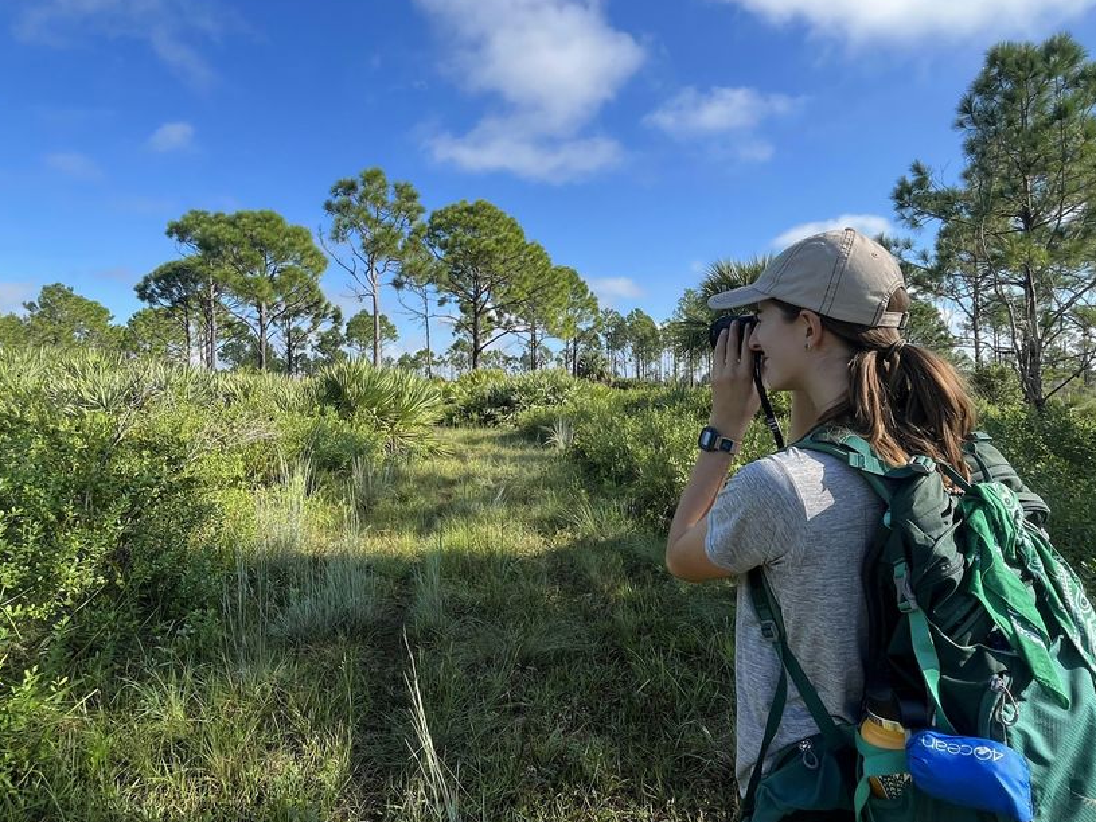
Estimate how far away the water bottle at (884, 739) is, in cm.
87.9
